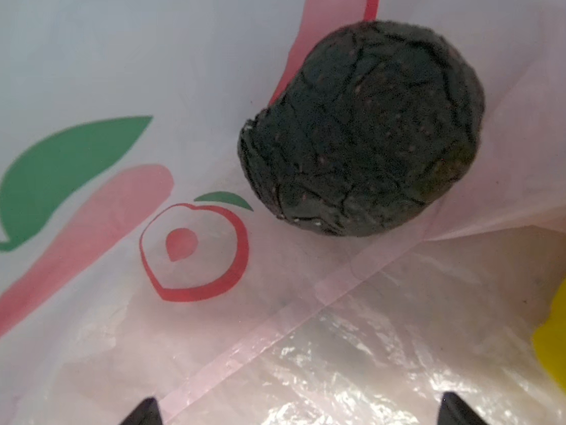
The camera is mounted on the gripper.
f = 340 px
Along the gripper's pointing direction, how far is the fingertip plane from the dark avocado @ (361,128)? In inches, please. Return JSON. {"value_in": 1.2}
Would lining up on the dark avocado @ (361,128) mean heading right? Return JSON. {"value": true}
